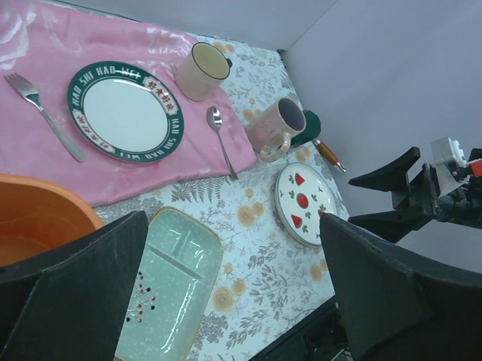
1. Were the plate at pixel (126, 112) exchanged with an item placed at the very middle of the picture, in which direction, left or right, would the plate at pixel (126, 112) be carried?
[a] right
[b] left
a
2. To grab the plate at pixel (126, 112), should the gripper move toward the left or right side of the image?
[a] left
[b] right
a
